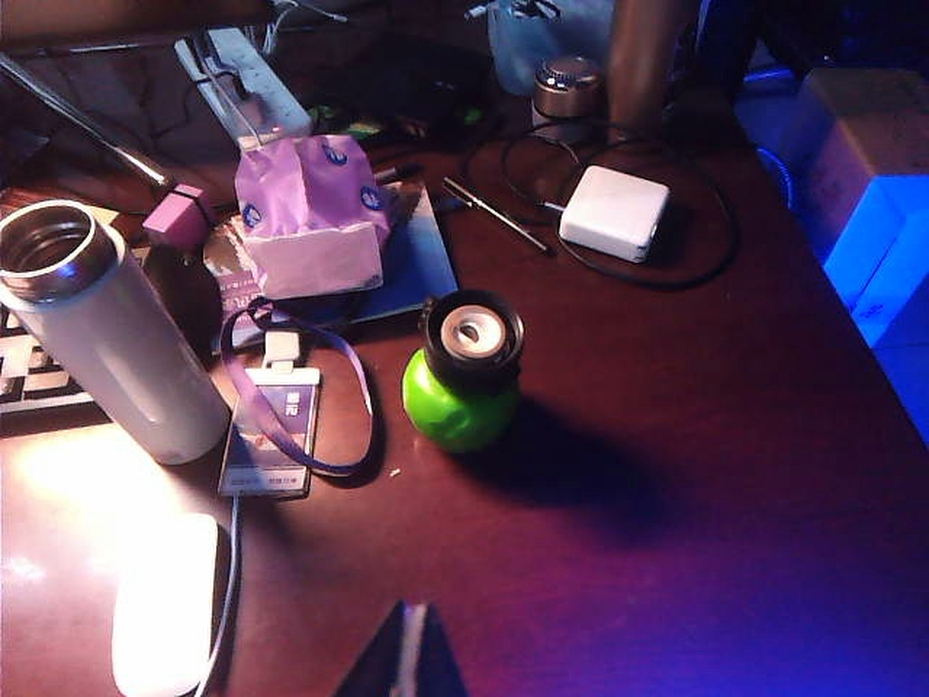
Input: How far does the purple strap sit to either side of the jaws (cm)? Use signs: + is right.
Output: -16.1
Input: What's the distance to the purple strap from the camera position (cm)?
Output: 49.8
